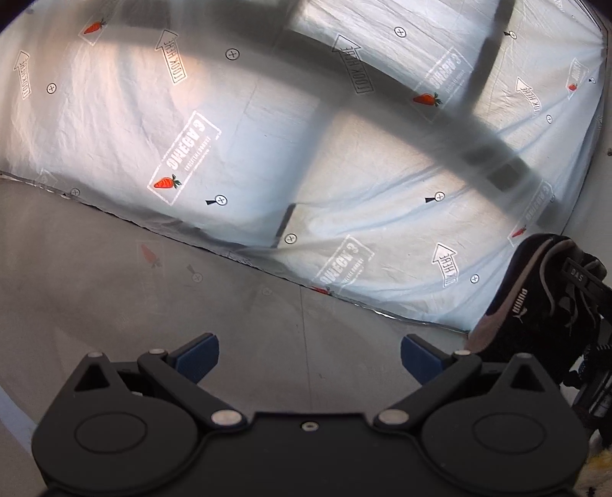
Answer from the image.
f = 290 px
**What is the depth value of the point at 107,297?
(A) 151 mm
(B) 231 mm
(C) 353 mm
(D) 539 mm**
(C)

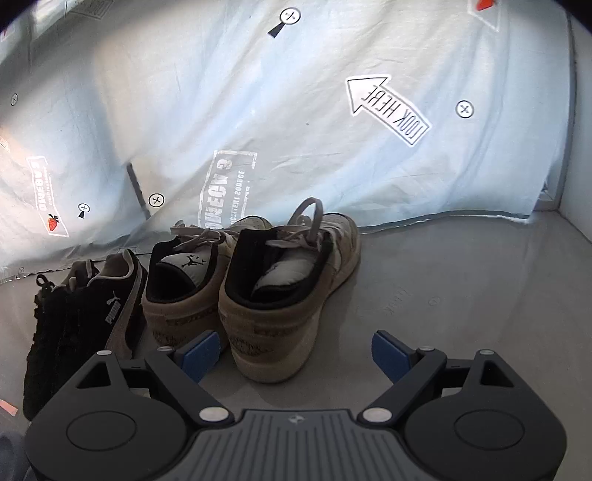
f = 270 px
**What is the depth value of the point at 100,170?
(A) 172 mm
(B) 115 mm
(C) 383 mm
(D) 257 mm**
(C)

